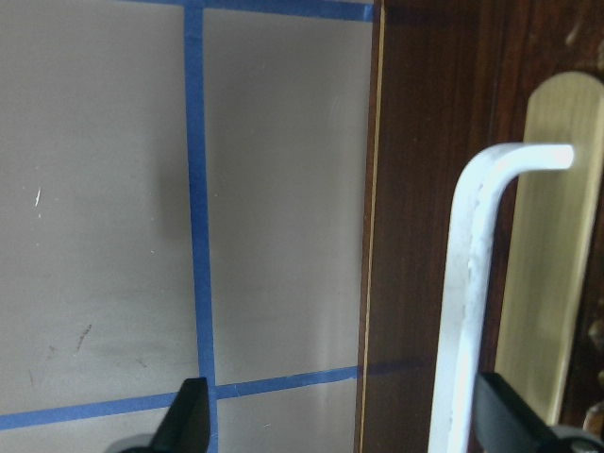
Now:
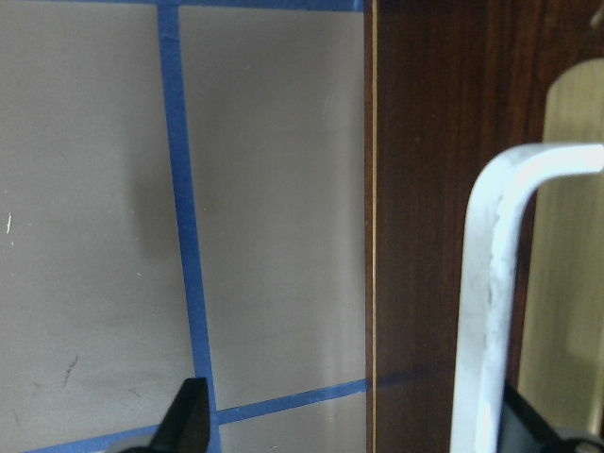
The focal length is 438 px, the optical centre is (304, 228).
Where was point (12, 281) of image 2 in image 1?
[37, 251]
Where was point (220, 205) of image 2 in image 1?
[230, 192]
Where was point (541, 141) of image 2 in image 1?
[521, 141]
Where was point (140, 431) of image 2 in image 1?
[143, 400]
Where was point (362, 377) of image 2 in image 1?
[354, 363]
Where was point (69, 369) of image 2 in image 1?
[82, 336]
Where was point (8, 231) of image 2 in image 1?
[36, 204]
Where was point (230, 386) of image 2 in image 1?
[230, 363]
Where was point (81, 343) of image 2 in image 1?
[95, 312]
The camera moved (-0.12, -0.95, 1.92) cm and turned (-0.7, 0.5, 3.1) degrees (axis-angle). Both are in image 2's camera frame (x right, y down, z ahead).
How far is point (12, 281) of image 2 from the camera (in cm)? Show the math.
Match in image 1: (37, 251)
Lens distortion: small
Corrected for the turn = (37, 251) rotated by (0.7, -0.5, -3.1) degrees = (33, 260)
Shift in x = 33 - 12 = 21 px
Pixels from centre = 33 - 304 = -271 px
Depth = (focal length × move right - pixels from centre × move ahead) / shift = (438 × (-0.12) - (-271) × 1.92) / 21 = (-52.56 - (-520.32)) / 21 = 467.76 / 21 = 22.3 cm
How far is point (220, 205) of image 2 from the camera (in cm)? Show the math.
Match in image 1: (230, 192)
Lens distortion: small
Corrected for the turn = (230, 192) rotated by (0.7, -0.5, -3.1) degrees = (224, 191)
Shift in y = 191 - 205 = -14 px
Pixels from centre = 191 - 228 = -37 px
Depth = (focal length × move down - pixels from centre × move ahead) / shift = (438 × (-0.95) - (-37) × 1.92) / (-14) = (-416.1 - (-71.04)) / (-14) = -345.06 / (-14) = 24.6 cm
